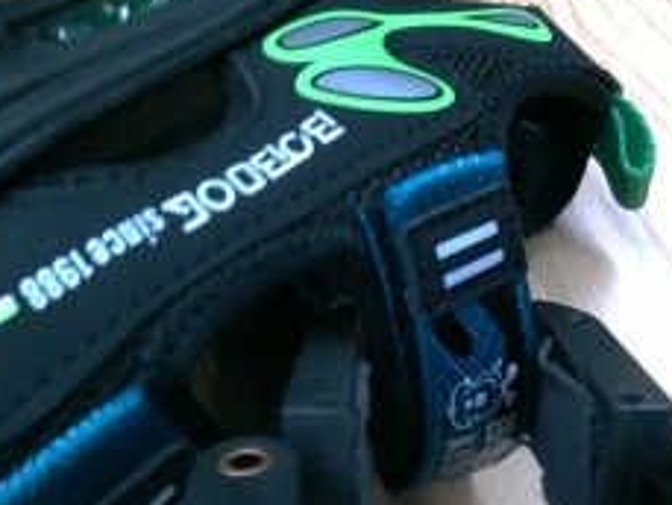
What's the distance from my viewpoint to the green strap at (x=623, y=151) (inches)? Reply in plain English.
Relative to the camera, the green strap at (x=623, y=151) sits at a depth of 5.2 in.

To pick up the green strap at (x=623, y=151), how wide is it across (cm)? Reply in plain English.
The breadth of the green strap at (x=623, y=151) is about 1.1 cm.

